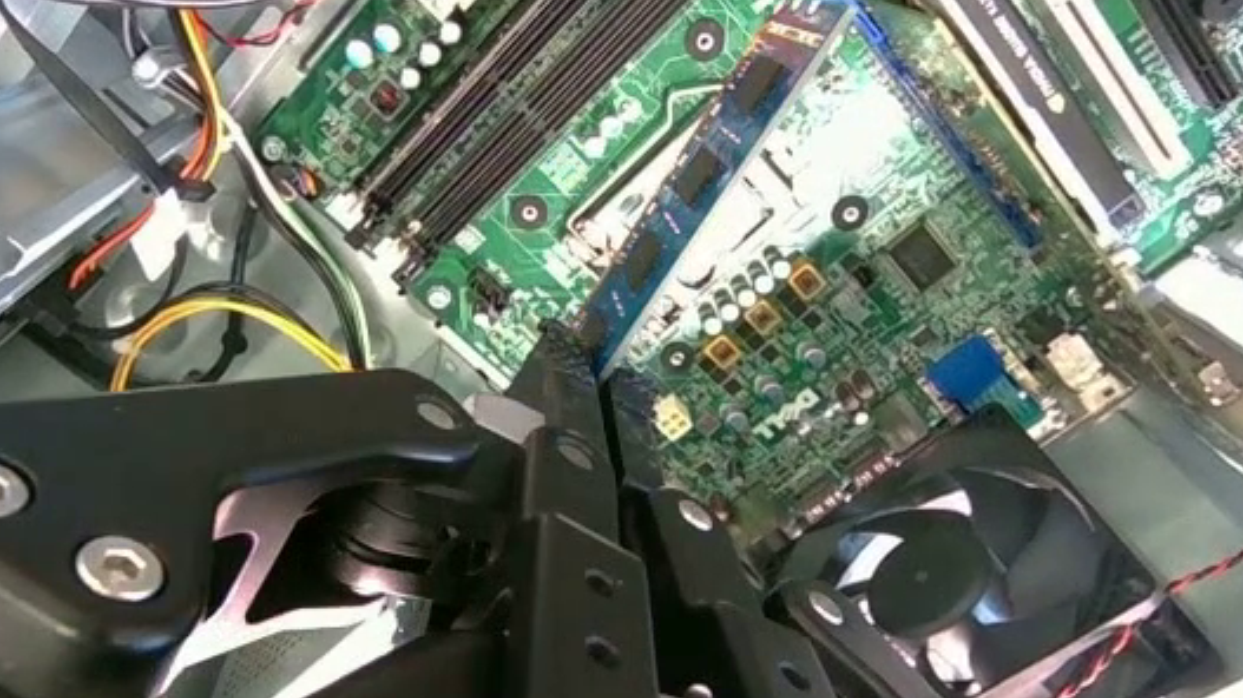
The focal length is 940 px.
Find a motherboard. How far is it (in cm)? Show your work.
Location: (852, 170)
Opposite edges: (338, 222), (1225, 222)
Span in the image = 1225 - 338 = 887 px
Actual span: about 29.2 cm
Distance from the camera = focal length * actual span / span in the image = 940 * 29.2 / 887 = 30.9 cm
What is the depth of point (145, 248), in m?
0.230
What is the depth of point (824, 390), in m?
0.341
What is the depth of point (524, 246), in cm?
31.6
